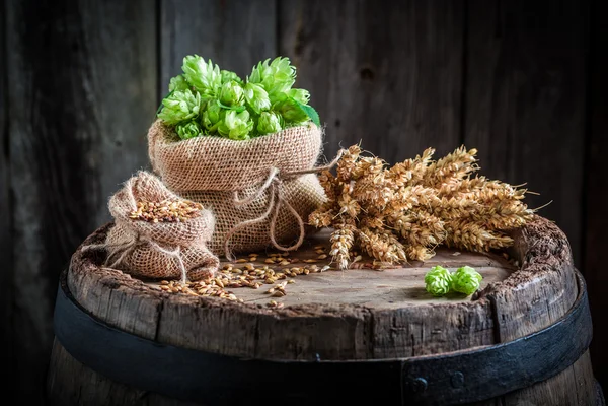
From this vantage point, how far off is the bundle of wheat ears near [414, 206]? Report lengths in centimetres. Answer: 101.8 centimetres.
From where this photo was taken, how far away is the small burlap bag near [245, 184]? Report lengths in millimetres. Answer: 994 millimetres.
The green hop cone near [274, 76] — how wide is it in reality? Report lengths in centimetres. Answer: 3.8 centimetres.
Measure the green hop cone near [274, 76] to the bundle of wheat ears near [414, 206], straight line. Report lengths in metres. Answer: 0.174 metres.
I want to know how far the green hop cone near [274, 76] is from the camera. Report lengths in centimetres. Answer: 101.3 centimetres.
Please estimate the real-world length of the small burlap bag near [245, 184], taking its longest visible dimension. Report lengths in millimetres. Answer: 159 millimetres.
